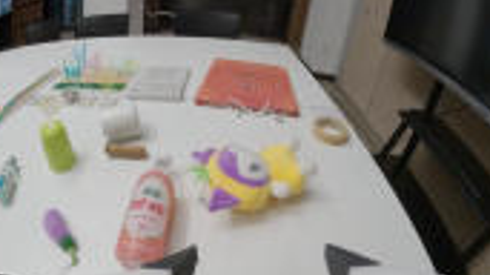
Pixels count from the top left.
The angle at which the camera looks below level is 35°.
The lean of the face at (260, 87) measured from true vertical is 89°.
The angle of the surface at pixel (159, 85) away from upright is 88°.
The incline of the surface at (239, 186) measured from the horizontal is 44°.
